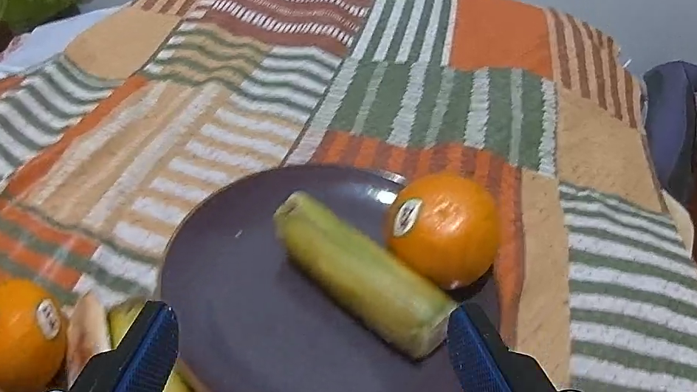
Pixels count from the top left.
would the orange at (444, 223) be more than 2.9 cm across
yes
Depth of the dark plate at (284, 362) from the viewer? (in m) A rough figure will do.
0.22 m
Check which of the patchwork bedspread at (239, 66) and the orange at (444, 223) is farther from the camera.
the patchwork bedspread
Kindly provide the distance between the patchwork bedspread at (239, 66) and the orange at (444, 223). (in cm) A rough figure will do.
28 cm
